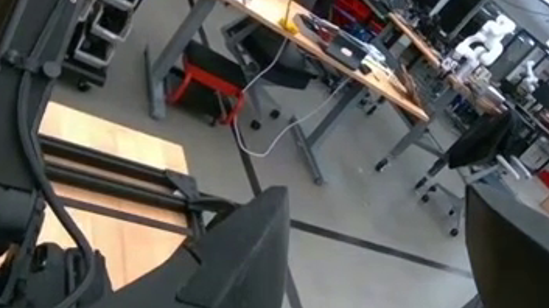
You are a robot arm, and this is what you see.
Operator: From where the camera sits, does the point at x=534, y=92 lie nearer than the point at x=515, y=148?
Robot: No
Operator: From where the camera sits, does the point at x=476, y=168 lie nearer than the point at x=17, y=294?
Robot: No
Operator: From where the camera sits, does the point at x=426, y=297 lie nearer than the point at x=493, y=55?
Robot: Yes
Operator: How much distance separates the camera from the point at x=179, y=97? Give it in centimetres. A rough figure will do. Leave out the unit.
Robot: 273
